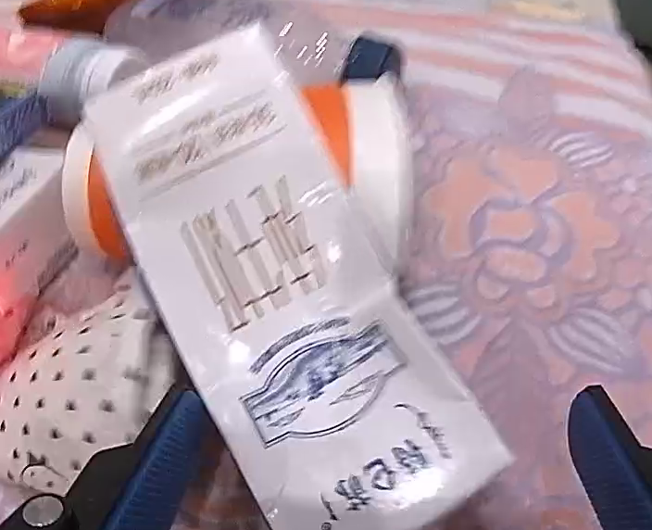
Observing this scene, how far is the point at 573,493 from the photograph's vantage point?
0.141 meters

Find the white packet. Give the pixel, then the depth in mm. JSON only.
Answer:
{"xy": [292, 300], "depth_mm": 130}

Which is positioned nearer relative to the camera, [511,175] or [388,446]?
[388,446]

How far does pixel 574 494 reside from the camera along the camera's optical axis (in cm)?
14.1

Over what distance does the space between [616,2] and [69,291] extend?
3.885 feet

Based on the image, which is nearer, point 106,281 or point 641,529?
point 641,529

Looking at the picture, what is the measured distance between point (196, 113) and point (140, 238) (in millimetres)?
33

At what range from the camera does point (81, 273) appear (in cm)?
20.8

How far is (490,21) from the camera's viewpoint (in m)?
0.329

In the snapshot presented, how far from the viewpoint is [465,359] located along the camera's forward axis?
0.174 meters

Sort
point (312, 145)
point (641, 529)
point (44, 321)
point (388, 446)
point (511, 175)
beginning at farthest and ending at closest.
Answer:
point (511, 175) > point (44, 321) > point (312, 145) > point (388, 446) > point (641, 529)

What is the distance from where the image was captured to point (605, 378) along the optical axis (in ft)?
0.540

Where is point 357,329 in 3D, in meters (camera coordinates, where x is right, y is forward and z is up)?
(0.007, 0.128, -0.014)

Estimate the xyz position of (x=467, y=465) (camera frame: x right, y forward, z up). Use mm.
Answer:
(29, 111, -42)

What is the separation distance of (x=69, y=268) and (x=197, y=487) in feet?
0.351

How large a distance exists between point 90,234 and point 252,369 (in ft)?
0.302

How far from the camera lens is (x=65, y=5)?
26.9 cm

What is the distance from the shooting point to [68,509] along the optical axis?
0.074 m
